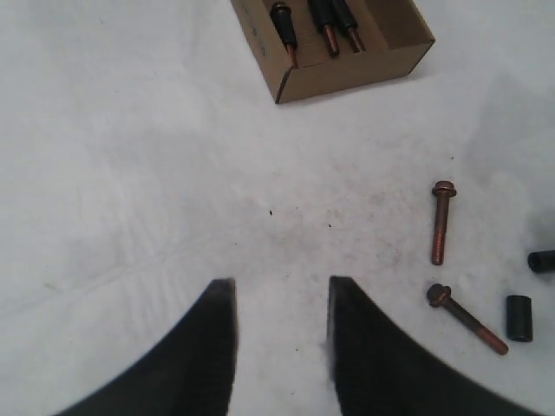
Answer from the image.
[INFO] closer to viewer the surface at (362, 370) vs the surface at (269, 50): The surface at (362, 370)
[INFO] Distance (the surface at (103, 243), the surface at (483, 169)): 13.5 inches
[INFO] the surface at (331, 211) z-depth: 14.1 inches
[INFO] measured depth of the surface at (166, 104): 14.3 inches
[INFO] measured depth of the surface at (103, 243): 12.1 inches
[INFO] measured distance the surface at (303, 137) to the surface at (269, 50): 3.2 inches
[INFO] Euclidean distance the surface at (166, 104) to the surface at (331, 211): 6.5 inches
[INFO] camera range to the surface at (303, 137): 15.0 inches
